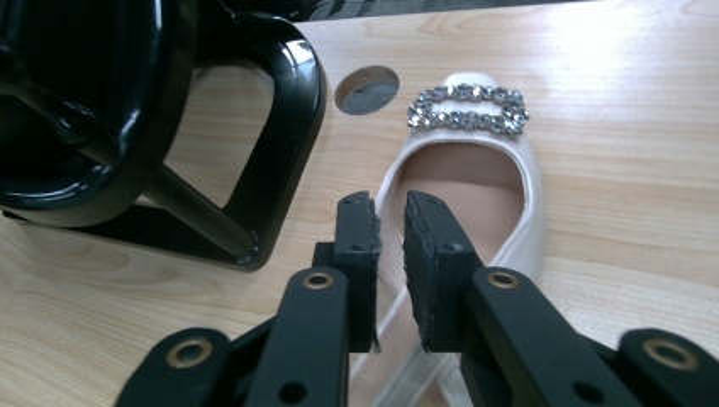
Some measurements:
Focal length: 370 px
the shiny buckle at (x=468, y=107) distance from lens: 17.9 centimeters
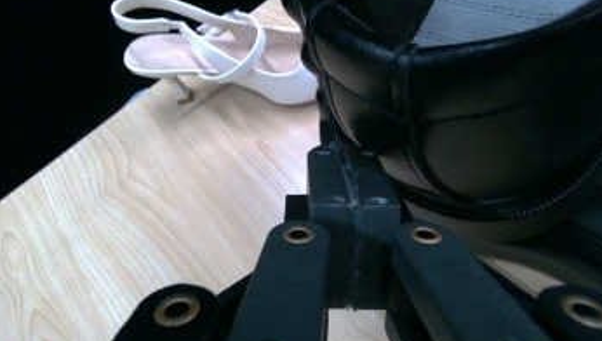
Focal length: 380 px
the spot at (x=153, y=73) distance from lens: 33.4 centimeters
